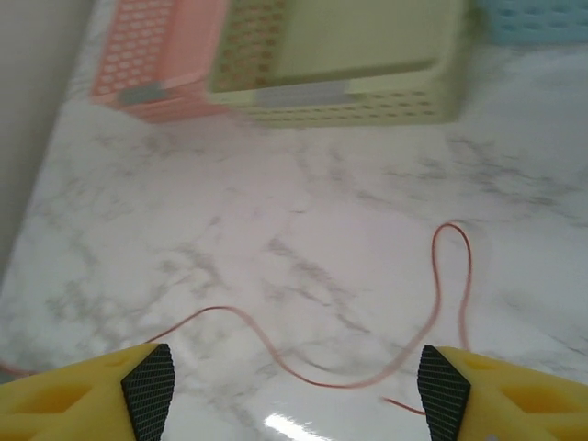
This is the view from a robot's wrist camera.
If this photo were printed mirror-reversed across a two-page spread, which page would the blue basket @ (x=519, y=22) be on, right or left? left
After mirroring the image left-to-right, is the blue basket @ (x=519, y=22) on the left or right side? left
